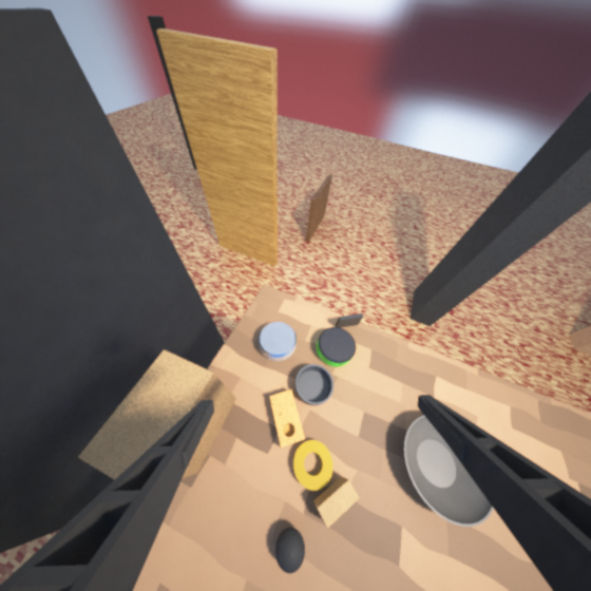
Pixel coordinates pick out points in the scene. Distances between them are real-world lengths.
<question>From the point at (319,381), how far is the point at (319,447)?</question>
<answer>~0.12 m</answer>
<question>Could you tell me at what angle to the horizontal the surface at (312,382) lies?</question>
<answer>~0°</answer>
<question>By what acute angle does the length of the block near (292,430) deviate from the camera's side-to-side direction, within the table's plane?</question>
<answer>~73°</answer>
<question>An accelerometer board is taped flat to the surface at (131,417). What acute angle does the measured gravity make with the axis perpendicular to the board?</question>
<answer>~0°</answer>
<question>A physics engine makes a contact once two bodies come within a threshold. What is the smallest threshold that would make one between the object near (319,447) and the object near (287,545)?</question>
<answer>~0.05 m</answer>
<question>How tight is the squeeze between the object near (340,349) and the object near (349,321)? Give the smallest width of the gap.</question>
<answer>~0.01 m</answer>
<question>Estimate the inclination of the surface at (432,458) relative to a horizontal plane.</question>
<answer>~0°</answer>
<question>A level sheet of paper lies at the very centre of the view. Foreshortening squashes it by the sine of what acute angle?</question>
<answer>~55°</answer>
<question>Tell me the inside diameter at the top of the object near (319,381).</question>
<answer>~0.07 m</answer>
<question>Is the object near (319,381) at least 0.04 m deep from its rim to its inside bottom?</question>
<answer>no</answer>
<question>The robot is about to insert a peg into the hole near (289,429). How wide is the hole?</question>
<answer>~0.02 m</answer>
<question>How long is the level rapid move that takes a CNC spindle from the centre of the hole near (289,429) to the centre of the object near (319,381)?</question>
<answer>~0.09 m</answer>
